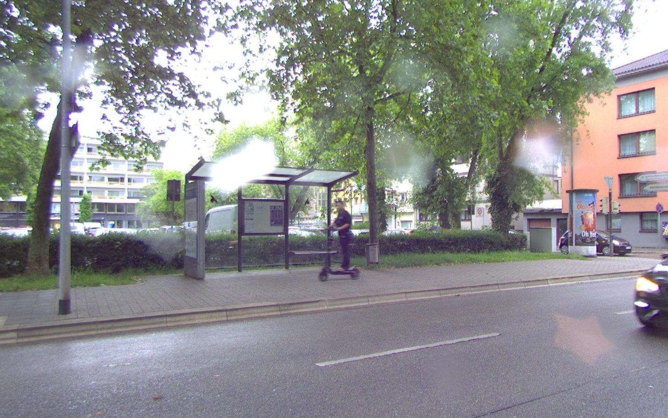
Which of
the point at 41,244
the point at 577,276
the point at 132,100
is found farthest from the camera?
the point at 132,100

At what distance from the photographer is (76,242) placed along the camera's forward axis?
480 inches

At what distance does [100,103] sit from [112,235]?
16.6 ft

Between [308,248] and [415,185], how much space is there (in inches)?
579

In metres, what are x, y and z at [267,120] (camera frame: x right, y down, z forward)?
(-6.44, -8.26, 43.45)

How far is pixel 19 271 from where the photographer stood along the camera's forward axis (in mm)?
11136

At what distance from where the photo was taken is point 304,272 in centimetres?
1167

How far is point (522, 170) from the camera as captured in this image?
67.2 ft

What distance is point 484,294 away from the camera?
385 inches

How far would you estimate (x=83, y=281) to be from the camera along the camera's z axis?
9618 mm

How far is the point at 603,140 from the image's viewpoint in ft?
110

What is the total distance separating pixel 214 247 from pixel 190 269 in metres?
3.53

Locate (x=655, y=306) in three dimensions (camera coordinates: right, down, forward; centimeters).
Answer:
(443, 129, 625)

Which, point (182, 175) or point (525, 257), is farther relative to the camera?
point (525, 257)

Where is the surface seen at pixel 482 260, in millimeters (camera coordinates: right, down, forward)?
(5007, 1691, 15222)

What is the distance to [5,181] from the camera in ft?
171

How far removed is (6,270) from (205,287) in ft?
19.8

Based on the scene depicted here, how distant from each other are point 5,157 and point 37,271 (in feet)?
160

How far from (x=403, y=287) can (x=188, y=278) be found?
4936 millimetres

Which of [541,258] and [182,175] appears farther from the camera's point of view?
[541,258]

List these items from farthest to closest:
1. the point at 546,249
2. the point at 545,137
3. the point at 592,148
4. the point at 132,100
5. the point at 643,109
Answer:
the point at 592,148 → the point at 643,109 → the point at 546,249 → the point at 545,137 → the point at 132,100

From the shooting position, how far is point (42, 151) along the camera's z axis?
11.0m
